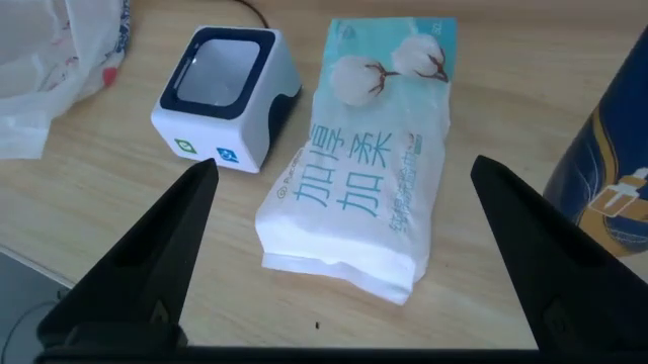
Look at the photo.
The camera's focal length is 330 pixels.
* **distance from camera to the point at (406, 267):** 192 millimeters.
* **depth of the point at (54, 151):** 360 millimeters.
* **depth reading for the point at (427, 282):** 206 millimeters.
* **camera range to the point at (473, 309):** 193 millimeters.
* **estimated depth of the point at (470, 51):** 288 millimeters.
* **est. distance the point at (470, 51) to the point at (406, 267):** 207 millimeters.
